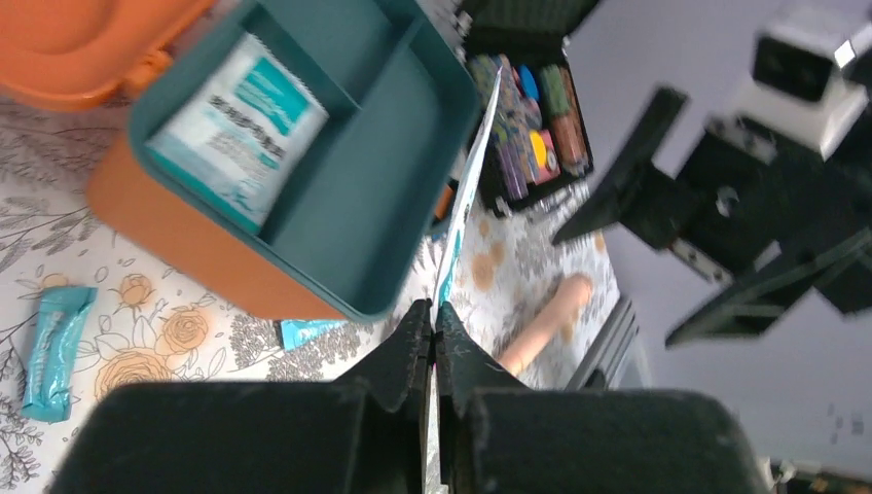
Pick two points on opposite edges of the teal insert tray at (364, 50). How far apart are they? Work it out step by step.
True span ≈ 15.7 cm
Edges: (208, 35), (437, 199)
Span in the image = √((437 − 208)² + (199 − 35)²) = 282 px
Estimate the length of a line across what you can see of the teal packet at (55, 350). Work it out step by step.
True span ≈ 7.1 cm
Edges: (41, 420), (70, 286)
Span in the image = √((70 − 41)² + (420 − 286)²) = 137 px
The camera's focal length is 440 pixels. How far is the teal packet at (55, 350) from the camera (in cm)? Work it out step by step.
Distance = focal length × true span ÷ span in the image = 440 × 7.1 ÷ 137 = 22.8 cm
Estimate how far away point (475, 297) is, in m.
0.52
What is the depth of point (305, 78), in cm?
25.1
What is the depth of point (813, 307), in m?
0.70
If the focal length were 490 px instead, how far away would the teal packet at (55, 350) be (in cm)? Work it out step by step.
Distance = focal length × true span ÷ span in the image = 490 × 7.1 ÷ 137 = 25.4 cm
